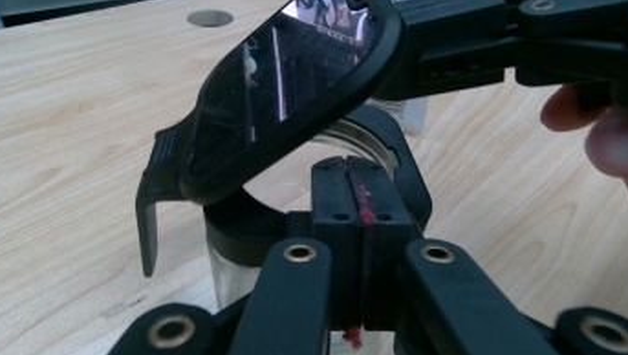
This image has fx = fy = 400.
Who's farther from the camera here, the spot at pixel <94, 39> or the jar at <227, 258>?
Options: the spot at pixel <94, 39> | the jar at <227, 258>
the spot at pixel <94, 39>

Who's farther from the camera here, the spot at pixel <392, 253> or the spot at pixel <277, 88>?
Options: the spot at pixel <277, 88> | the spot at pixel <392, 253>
the spot at pixel <277, 88>

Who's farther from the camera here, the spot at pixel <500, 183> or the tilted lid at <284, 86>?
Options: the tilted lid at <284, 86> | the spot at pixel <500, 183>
the spot at pixel <500, 183>

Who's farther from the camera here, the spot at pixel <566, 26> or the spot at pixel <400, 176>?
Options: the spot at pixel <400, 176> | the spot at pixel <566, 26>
the spot at pixel <400, 176>

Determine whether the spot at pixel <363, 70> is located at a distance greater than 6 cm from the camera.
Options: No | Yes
Yes

